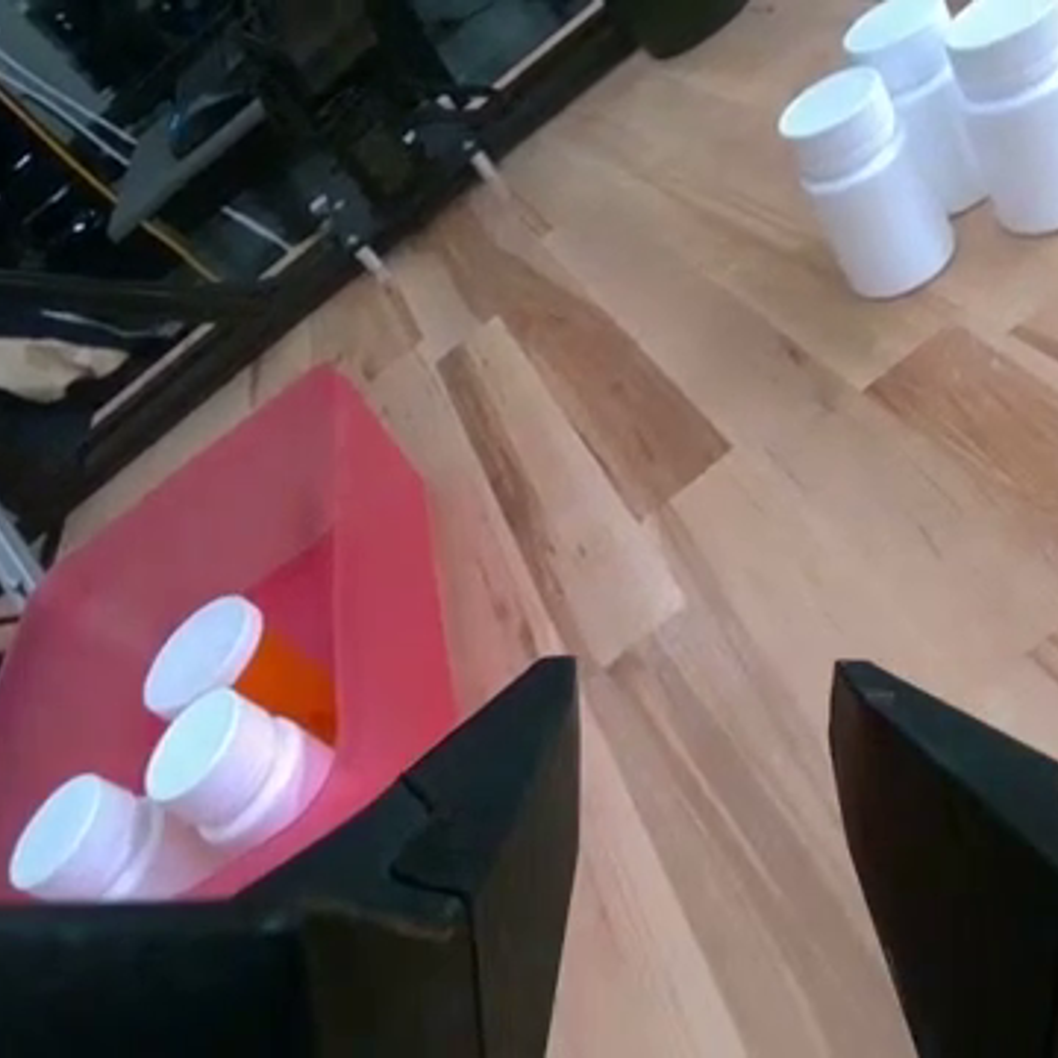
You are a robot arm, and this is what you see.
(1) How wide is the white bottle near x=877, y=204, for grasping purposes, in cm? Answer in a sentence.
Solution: The real-world width of the white bottle near x=877, y=204 is close to 3.4 centimeters.
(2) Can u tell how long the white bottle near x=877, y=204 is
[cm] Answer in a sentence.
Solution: In the real world, the longest dimension of the white bottle near x=877, y=204 is about 7.7 centimeters.
